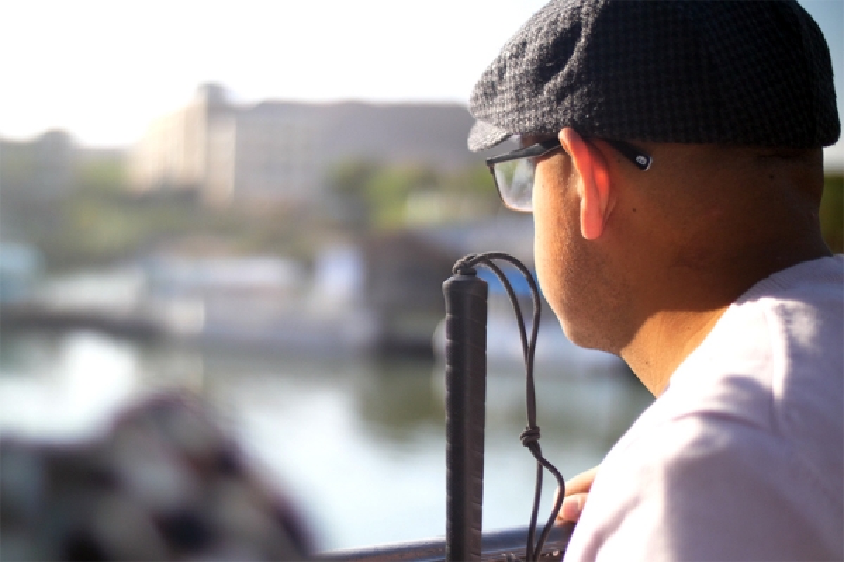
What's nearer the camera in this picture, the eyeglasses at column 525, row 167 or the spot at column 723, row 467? The spot at column 723, row 467.
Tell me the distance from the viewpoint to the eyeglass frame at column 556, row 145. 0.825 m.
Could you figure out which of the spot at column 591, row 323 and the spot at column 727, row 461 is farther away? The spot at column 591, row 323.
